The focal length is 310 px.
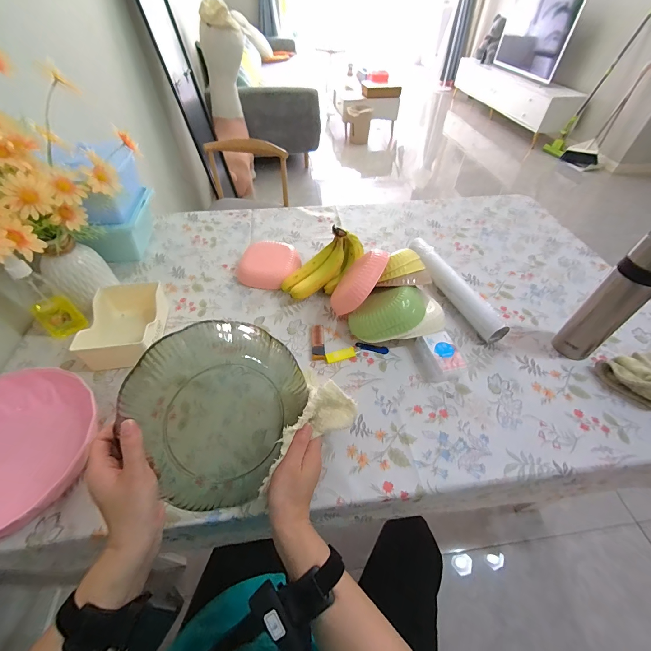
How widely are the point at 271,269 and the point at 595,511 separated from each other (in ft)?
4.267

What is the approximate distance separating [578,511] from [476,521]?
0.351m

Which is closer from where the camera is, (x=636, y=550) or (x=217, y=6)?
(x=636, y=550)

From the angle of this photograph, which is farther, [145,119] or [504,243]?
[145,119]

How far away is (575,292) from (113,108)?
1.447 meters

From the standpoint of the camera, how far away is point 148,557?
0.319 meters

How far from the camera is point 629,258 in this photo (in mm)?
466

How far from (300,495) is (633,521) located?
4.334ft

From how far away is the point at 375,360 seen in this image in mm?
579

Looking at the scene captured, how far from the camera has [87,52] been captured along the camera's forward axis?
90.2 cm

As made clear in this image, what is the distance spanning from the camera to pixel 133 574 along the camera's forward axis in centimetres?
30.9

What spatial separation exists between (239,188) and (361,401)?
2235 mm

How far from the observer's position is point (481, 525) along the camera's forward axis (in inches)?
41.45

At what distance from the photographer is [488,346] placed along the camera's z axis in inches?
23.90

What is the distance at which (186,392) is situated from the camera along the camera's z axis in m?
0.542

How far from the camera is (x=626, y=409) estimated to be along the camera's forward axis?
1.726ft

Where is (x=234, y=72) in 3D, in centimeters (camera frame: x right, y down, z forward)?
(-64.6, -179.0, 220.6)

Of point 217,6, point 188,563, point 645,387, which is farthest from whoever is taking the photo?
point 217,6

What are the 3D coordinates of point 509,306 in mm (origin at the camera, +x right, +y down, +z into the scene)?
(402, -41, 684)

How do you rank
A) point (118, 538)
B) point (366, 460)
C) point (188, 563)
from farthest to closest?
point (188, 563) > point (366, 460) > point (118, 538)

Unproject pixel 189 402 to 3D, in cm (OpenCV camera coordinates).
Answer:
(-23.3, 13.3, 53.6)

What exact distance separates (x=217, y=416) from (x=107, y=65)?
1187 millimetres

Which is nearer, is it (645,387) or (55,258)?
(645,387)
